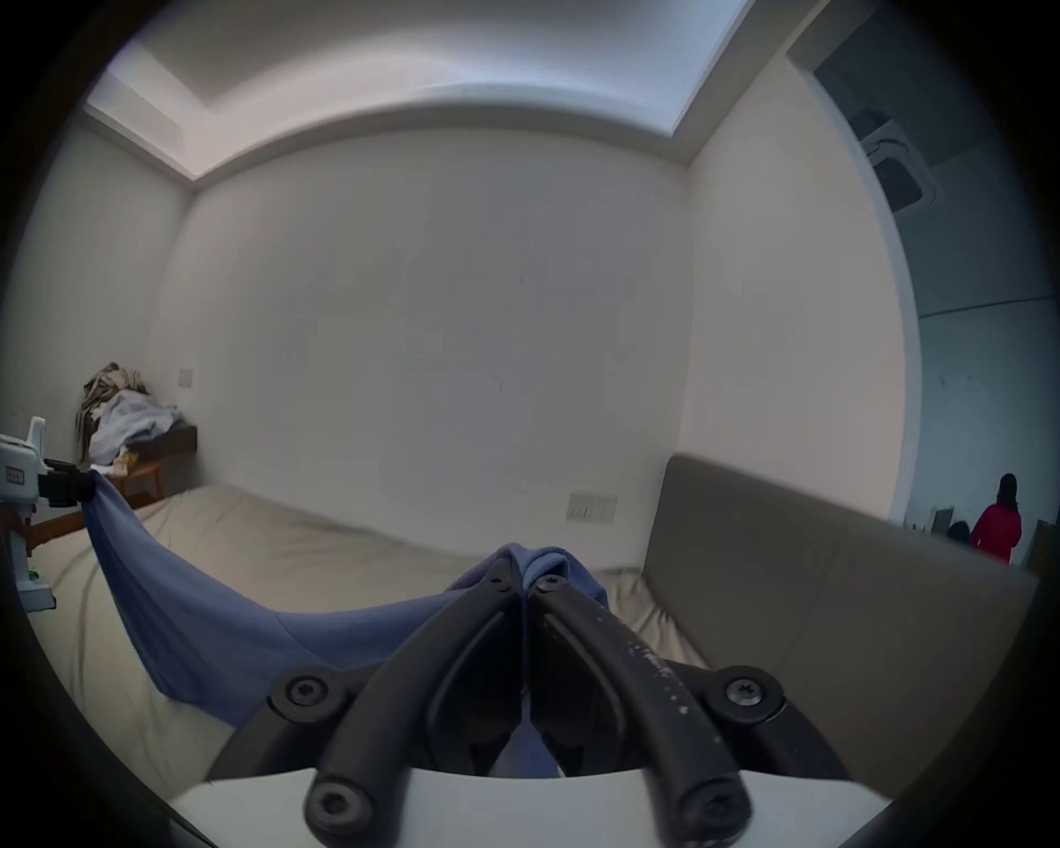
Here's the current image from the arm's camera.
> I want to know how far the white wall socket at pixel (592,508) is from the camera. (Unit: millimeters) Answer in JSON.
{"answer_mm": 1081}
